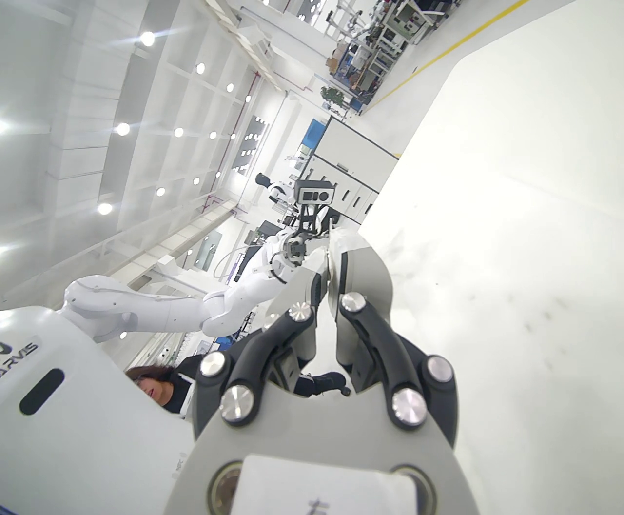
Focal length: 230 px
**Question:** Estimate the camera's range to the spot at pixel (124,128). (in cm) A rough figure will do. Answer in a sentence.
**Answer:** The depth of the spot at pixel (124,128) is 303 cm.

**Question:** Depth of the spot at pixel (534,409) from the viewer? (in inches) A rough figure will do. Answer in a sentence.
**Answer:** The depth of the spot at pixel (534,409) is 6 in.

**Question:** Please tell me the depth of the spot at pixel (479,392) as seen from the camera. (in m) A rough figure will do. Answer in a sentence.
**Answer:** The spot at pixel (479,392) has a depth from the camera of 0.19 m.

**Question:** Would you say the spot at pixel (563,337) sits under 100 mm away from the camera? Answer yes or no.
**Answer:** no

